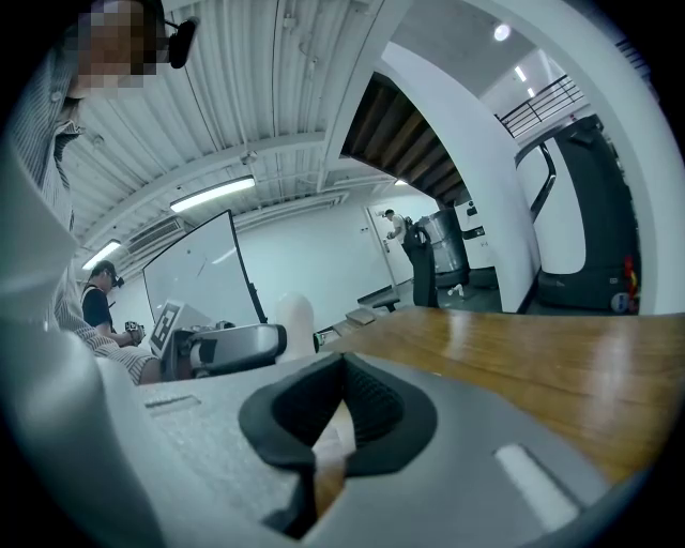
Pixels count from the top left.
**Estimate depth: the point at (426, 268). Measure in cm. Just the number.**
86

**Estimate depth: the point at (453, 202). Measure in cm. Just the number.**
259

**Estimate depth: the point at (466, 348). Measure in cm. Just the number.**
31

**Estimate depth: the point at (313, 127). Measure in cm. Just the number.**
168

